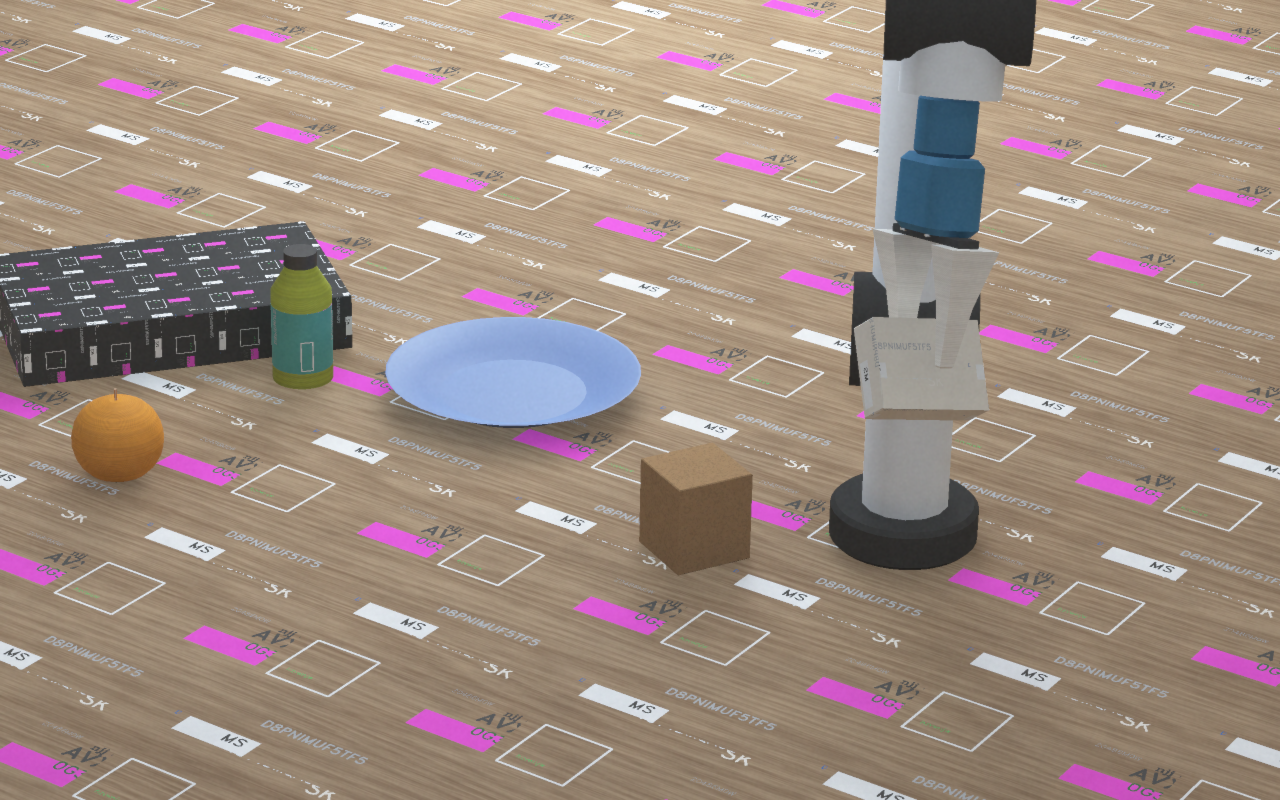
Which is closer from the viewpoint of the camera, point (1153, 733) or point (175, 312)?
point (1153, 733)

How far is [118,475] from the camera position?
3045mm

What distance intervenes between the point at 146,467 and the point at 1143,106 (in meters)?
1.360

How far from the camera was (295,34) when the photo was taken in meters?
4.087

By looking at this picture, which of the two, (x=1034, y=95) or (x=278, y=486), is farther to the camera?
(x=1034, y=95)

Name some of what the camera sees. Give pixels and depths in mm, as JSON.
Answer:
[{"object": "bottle", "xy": [301, 321], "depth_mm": 3216}]

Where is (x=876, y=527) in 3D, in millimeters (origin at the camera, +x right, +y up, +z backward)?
(194, -104, -2948)

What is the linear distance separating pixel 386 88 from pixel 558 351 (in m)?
0.727

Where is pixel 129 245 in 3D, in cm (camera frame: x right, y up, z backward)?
(-48.2, 14.6, -339.8)

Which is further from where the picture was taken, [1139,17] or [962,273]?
[1139,17]

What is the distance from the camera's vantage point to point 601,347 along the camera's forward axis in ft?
10.802

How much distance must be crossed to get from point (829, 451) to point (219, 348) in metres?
0.573

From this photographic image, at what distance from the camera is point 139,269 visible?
3348 millimetres

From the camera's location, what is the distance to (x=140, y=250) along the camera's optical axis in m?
3.388

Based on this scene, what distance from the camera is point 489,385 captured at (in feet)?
10.663

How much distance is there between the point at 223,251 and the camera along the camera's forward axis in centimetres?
338.9

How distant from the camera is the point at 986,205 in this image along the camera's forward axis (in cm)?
366.6

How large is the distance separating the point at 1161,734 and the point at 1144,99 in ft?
4.476
